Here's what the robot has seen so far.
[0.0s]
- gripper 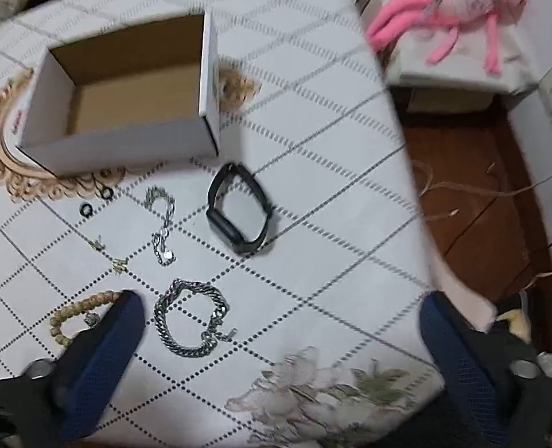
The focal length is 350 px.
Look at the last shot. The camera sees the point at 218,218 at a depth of 0.268 m.
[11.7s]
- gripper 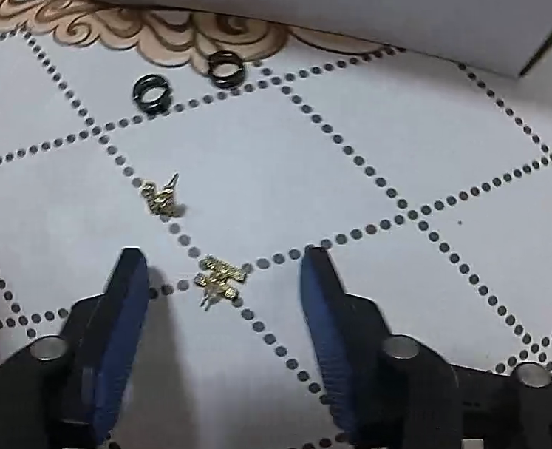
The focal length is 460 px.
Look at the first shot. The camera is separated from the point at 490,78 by 0.616 m.
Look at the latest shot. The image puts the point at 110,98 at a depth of 0.147 m.
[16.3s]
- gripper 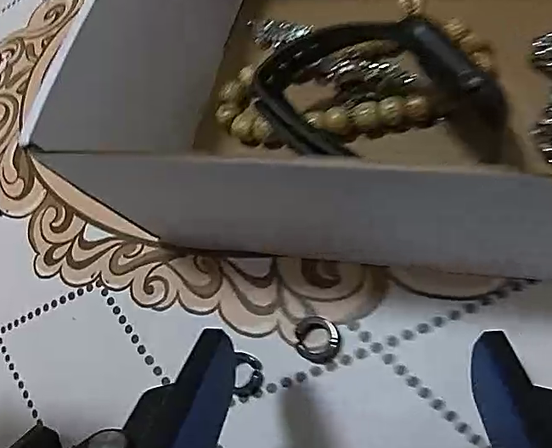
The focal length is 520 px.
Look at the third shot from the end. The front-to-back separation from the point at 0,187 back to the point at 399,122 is 0.491 m.
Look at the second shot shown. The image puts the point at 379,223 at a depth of 0.140 m.
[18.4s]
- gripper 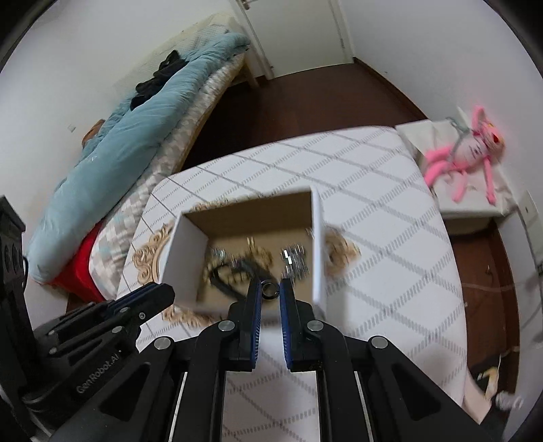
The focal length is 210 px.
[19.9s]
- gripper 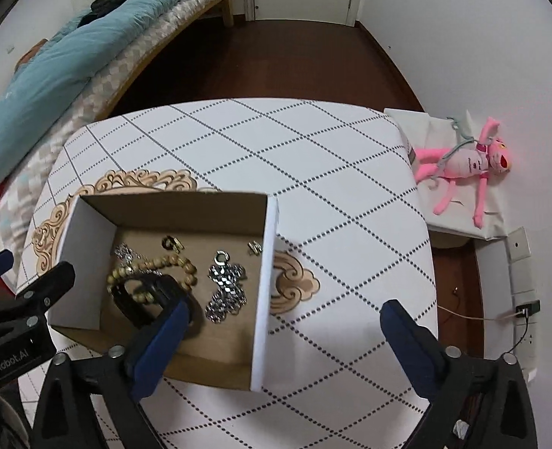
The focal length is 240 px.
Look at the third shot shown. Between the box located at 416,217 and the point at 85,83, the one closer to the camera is the box located at 416,217.
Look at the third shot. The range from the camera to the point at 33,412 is 0.184 m.
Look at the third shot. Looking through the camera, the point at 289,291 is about 0.163 m away.
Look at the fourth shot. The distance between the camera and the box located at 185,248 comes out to 0.265 m.
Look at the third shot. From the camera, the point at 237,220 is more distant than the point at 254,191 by 0.025 m.
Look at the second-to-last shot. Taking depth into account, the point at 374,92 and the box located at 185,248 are 1.596 m apart.
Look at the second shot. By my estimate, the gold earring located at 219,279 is 0.134 m from the camera.
